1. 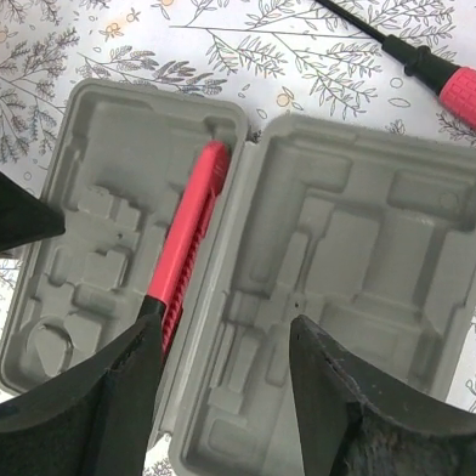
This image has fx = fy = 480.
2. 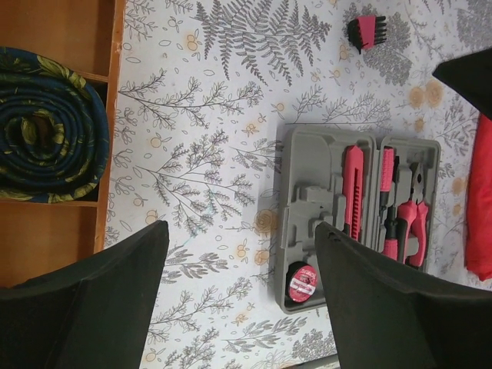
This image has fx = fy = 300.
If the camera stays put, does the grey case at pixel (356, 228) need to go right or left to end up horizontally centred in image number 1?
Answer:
left
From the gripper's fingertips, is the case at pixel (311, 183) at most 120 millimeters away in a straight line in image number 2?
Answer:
nope
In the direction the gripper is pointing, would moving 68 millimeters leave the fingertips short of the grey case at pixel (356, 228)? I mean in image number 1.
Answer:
yep
